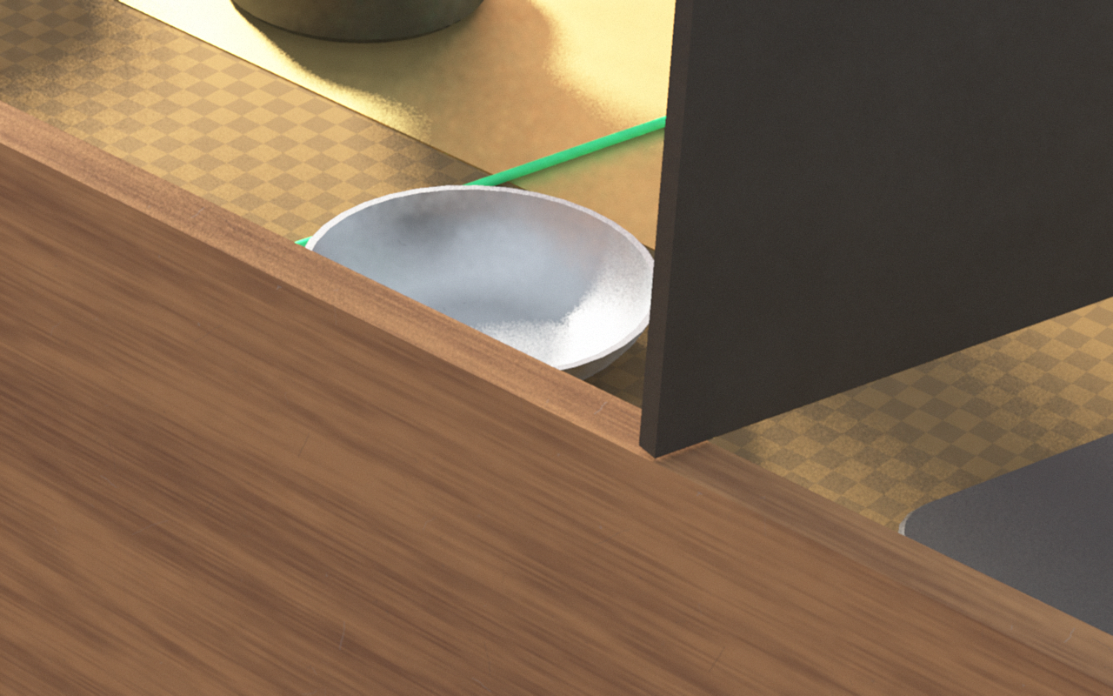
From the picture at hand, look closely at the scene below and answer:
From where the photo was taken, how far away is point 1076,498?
4.268ft

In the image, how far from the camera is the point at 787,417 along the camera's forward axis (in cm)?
135.3

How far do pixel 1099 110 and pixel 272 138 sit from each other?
0.494m

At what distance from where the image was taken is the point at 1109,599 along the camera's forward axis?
125.0 cm

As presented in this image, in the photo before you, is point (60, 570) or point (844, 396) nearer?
point (60, 570)

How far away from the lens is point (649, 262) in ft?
4.521

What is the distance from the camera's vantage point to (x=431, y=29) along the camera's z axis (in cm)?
158.6

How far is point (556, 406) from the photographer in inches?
42.74

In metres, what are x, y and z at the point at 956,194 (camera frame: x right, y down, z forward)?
(0.120, -0.046, 1.083)

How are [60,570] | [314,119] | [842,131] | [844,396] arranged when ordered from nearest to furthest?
1. [842,131]
2. [60,570]
3. [844,396]
4. [314,119]

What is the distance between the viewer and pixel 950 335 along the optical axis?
1114mm

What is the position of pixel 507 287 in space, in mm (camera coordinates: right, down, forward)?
(-19, -23, 1409)

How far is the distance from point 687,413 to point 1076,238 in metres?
0.150

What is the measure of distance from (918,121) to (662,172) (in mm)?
88

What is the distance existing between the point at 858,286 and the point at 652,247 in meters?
0.377

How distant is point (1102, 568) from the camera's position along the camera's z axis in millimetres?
1266

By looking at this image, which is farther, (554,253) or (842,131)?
(554,253)

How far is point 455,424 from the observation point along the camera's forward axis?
111.2 cm

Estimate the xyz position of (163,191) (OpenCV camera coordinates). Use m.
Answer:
(-0.128, -0.051, 1.179)

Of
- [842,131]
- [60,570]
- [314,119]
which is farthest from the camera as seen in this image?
[314,119]

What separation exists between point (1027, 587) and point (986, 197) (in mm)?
209

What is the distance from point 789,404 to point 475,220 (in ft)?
1.163
